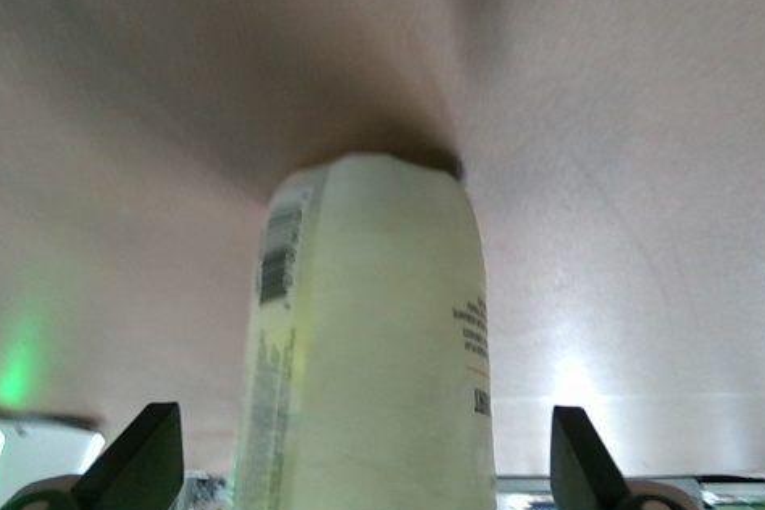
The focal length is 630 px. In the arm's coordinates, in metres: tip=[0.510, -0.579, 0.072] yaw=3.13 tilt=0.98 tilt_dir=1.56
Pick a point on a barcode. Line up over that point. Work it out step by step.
Barcode: pixel (288, 217)
Going straight down, the gripper lands at: (372, 163)
Gap right in the picture: about -0.025 m
Gap up in the picture: about 0.009 m, after correcting for the viewing angle (in raw pixels, the point is below the landing spot)
Picture right, in the arm's axes = (cos(yaw), sin(yaw)) = (cos(3.13), sin(3.13)) = (-1.000, 0.012)
Picture up, in the arm's axes = (-sin(yaw), cos(yaw)) = (-0.012, -1.000)
Move = gap right * picture right + gap up * picture up = -0.025 * (-1.000, 0.012) + 0.009 * (-0.012, -1.000) = (0.025, -0.009) m
New position = tip + move = (0.510, -0.579) + (0.025, -0.009) = (0.535, -0.588) m
Distance to move = sqrt(0.025^2 + (-0.009)^2) = 0.027 m
Lined up before the move (within 0.02 m)? 0.027 >= 0.02, so no
